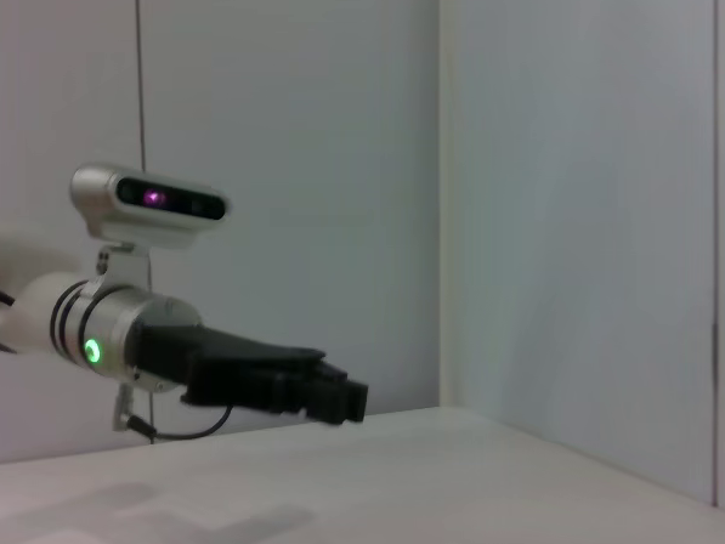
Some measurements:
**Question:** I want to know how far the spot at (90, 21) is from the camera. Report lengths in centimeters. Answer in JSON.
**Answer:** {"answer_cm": 71.7}

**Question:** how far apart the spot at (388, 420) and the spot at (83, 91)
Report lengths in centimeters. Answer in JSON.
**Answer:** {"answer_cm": 48.6}

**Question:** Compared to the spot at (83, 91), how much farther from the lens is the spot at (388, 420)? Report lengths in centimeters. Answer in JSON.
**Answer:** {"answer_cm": 15.1}

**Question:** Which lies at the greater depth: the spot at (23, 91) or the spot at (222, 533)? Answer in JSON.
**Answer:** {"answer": "spot at (23, 91)"}

